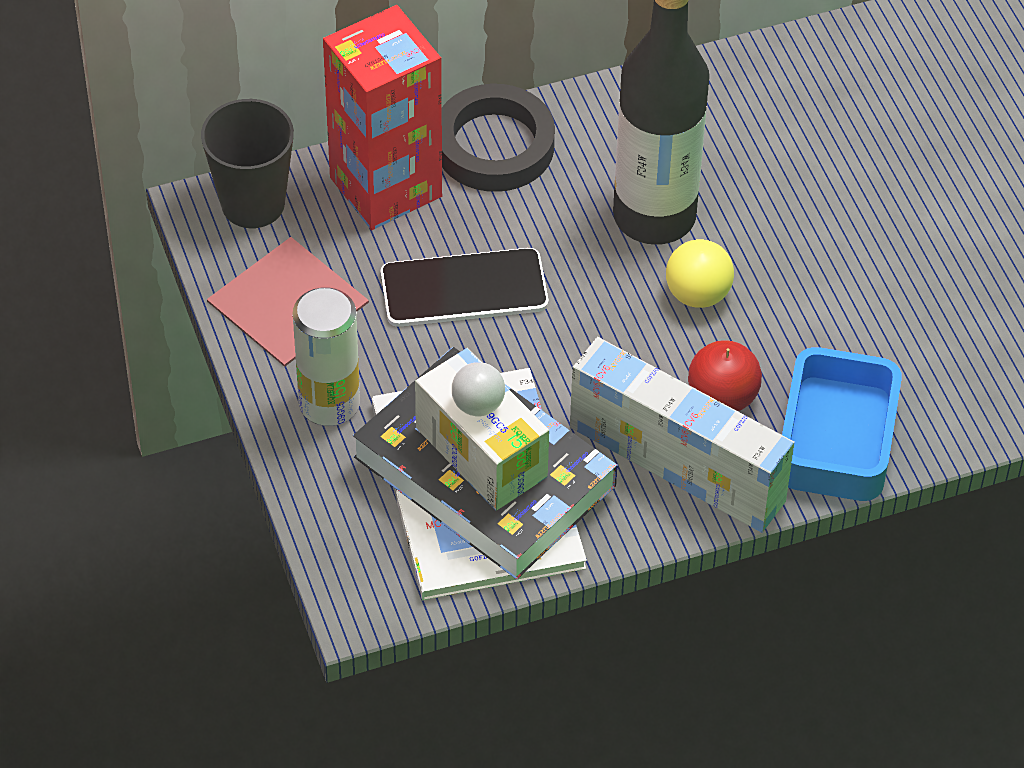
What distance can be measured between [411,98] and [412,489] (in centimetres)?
34.9

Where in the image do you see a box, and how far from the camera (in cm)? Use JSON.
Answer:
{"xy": [384, 116], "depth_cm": 276.4}

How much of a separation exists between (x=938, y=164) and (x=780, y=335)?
9.94 inches

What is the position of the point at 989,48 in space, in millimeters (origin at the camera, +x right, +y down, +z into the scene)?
(452, -318, 3018)

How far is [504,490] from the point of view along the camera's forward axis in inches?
103.42

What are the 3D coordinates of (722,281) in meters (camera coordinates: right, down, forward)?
(0.184, -0.090, 2.792)

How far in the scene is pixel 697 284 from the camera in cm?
278.6

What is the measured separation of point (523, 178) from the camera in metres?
2.901

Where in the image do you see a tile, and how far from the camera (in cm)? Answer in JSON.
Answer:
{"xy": [276, 295], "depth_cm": 282.7}

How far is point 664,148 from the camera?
276.5cm

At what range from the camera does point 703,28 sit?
10.747 ft

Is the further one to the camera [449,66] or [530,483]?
[449,66]

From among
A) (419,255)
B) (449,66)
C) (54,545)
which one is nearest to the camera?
(419,255)

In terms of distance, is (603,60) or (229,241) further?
(603,60)

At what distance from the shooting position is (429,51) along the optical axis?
275.3 centimetres

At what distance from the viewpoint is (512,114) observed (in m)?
2.955

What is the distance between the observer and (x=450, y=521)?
104.82 inches

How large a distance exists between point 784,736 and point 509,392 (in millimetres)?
829

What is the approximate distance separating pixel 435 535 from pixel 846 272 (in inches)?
18.45
